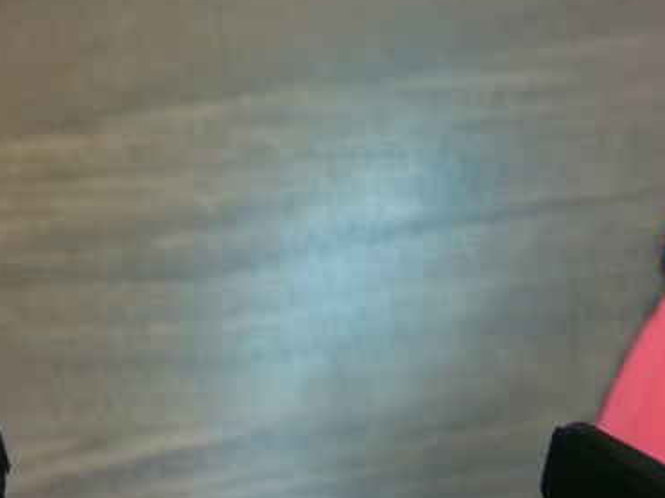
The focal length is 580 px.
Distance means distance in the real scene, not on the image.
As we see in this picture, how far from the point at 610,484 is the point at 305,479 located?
0.663 feet

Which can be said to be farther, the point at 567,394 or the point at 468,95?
the point at 468,95

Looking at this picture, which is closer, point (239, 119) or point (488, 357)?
point (488, 357)

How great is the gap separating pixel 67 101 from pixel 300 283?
165 mm

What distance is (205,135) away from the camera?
11.59 inches

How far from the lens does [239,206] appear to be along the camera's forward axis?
11.29 inches

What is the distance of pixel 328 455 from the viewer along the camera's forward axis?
0.870 feet

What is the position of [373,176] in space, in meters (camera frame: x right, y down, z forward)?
(0.019, -0.035, 0.283)

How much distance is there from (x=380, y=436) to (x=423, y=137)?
0.141 meters

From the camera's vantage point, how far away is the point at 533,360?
0.866ft

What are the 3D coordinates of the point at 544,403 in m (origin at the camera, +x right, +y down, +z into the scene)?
(0.090, 0.067, 0.261)

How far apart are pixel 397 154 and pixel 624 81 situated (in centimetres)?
10.8

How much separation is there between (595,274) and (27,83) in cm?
30.7

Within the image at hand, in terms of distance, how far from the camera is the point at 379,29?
294 millimetres

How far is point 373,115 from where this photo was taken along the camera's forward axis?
28.8cm

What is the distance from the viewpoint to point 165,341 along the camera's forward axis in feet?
0.919

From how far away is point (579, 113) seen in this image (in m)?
0.278

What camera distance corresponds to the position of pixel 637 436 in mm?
252

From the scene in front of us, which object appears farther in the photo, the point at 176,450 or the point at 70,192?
the point at 70,192

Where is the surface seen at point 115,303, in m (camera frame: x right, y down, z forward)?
(-0.110, 0.028, 0.285)

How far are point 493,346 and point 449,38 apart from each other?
0.489ft
